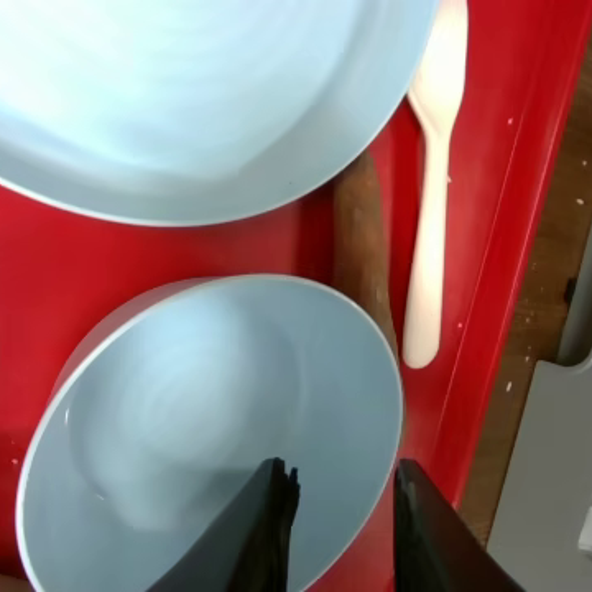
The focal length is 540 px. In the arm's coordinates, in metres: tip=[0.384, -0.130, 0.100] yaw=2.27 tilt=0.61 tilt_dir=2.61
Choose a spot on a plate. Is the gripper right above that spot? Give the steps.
Plate: at (130, 83)
Going straight down, the gripper lands at: (171, 328)
Gap right in the picture ≈ -0.006 m
Gap up in the picture ≈ 0.077 m
Picture right, in the arm's axes = (cos(yaw), sin(yaw)) = (cos(2.27), sin(2.27)) = (-0.644, 0.765)
Picture up, in the arm's axes = (-sin(yaw), cos(yaw)) = (-0.765, -0.644)
Move = gap right × picture right + gap up × picture up = -0.006 × (-0.644, 0.765) + 0.077 × (-0.765, -0.644) = (-0.055, -0.054) m
New position = tip + move = (0.384, -0.130) + (-0.055, -0.054) = (0.329, -0.184) m
Distance to move = √((-0.055)² + (-0.054)²) = 0.077 m
Lined up (within 0.02 m)? 0.077 ≥ 0.02, so no
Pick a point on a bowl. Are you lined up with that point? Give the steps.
Bowl: at (196, 410)
Going straight down, the gripper lands at: (171, 328)
Gap right in the picture ≈ 0.008 m
Gap up in the picture ≈ -0.034 m
Picture right, in the arm's axes = (cos(yaw), sin(yaw)) = (cos(2.27), sin(2.27)) = (-0.644, 0.765)
Picture up, in the arm's axes = (-sin(yaw), cos(yaw)) = (-0.765, -0.644)
Move = gap right × picture right + gap up × picture up = 0.008 × (-0.644, 0.765) + (-0.034) × (-0.765, -0.644) = (0.021, 0.028) m
New position = tip + move = (0.384, -0.130) + (0.021, 0.028) = (0.405, -0.102) m
Distance to move = √(0.021² + 0.028²) = 0.035 m
Lined up (within 0.02 m)? 0.035 ≥ 0.02, so no
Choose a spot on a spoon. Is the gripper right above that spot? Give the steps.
Spoon: at (430, 181)
Going straight down, the gripper lands at: (171, 328)
Gap right in the picture ≈ 0.110 m
Gap up in the picture ≈ 0.046 m
Picture right, in the arm's axes = (cos(yaw), sin(yaw)) = (cos(2.27), sin(2.27)) = (-0.644, 0.765)
Picture up, in the arm's axes = (-sin(yaw), cos(yaw)) = (-0.765, -0.644)
Move = gap right × picture right + gap up × picture up = 0.110 × (-0.644, 0.765) + 0.046 × (-0.765, -0.644) = (-0.106, 0.055) m
New position = tip + move = (0.384, -0.130) + (-0.106, 0.055) = (0.278, -0.075) m
Distance to move = √((-0.106)² + 0.055²) = 0.119 m
Lined up (within 0.02 m)? 0.119 ≥ 0.02, so no
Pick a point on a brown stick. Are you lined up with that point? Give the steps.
Brown stick: at (365, 247)
Going straight down, the gripper lands at: (171, 328)
Gap right in the picture ≈ 0.071 m
Gap up in the picture ≈ 0.022 m
Picture right, in the arm's axes = (cos(yaw), sin(yaw)) = (cos(2.27), sin(2.27)) = (-0.644, 0.765)
Picture up, in the arm's axes = (-sin(yaw), cos(yaw)) = (-0.765, -0.644)
Move = gap right × picture right + gap up × picture up = 0.071 × (-0.644, 0.765) + 0.022 × (-0.765, -0.644) = (-0.063, 0.040) m
New position = tip + move = (0.384, -0.130) + (-0.063, 0.040) = (0.321, -0.090) m
Distance to move = √((-0.063)² + 0.040²) = 0.075 m
Lined up (within 0.02 m)? 0.075 ≥ 0.02, so no
